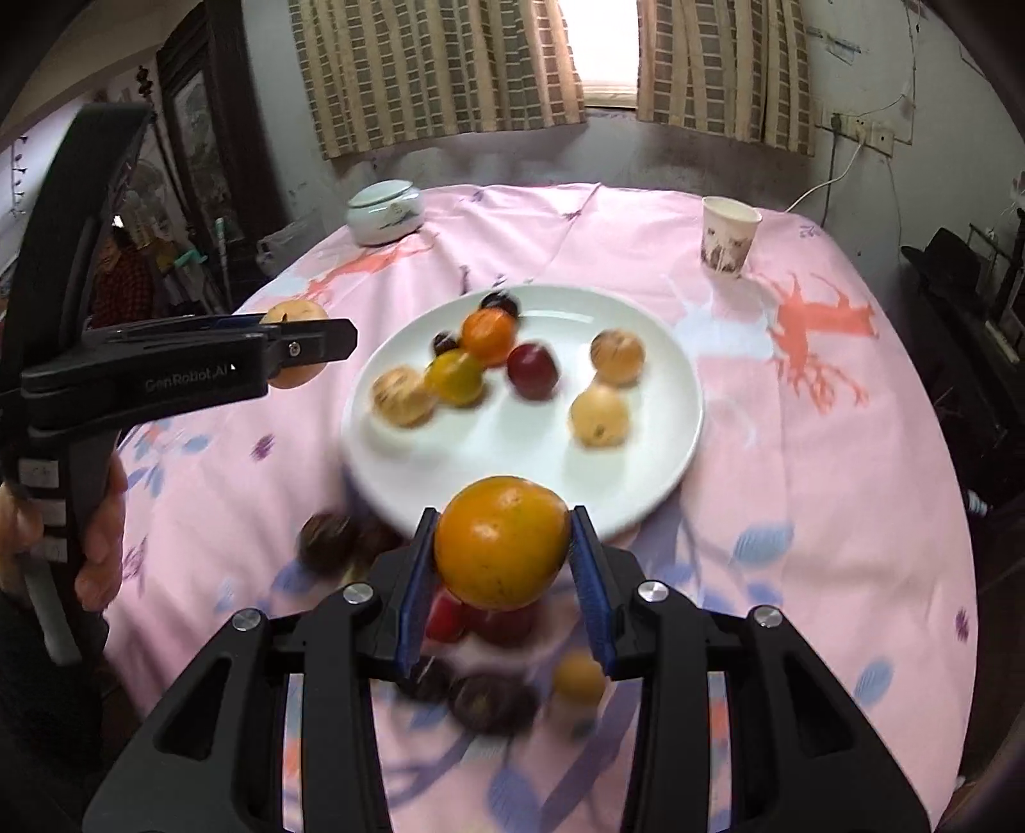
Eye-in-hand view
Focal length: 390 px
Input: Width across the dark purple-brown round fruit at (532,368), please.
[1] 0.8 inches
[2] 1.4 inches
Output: 2
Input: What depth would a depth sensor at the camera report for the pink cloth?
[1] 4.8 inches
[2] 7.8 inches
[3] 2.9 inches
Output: 2
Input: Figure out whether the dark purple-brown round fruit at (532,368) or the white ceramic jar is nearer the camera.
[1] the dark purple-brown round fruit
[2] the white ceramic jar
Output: 1
